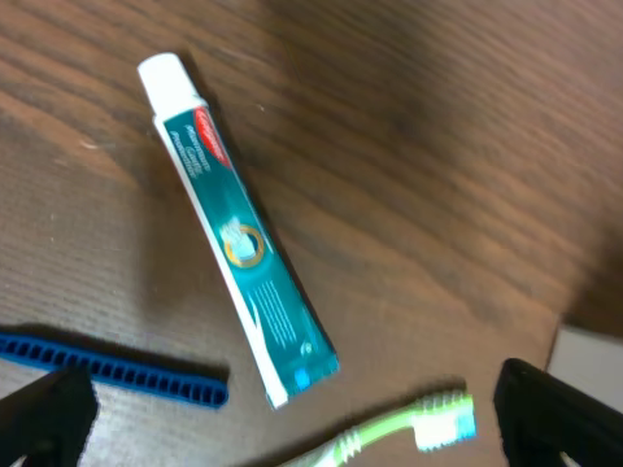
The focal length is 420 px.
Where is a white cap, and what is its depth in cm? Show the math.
Position in the image: (168, 83)
Opposite edges: (156, 54), (179, 111)
Apparent size = √((179 − 156)² + (111 − 54)²) = 61 px
Real size ≈ 2.3 cm
Depth = focal length × real size ÷ apparent size = 420 × 2.3 ÷ 61 = 15.8 cm
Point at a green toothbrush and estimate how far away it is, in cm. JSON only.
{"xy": [439, 415], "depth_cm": 18.8}
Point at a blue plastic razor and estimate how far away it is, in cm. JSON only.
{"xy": [31, 350], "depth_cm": 15.8}
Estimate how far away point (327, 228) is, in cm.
18.8
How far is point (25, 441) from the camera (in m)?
0.07
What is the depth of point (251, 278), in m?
0.16
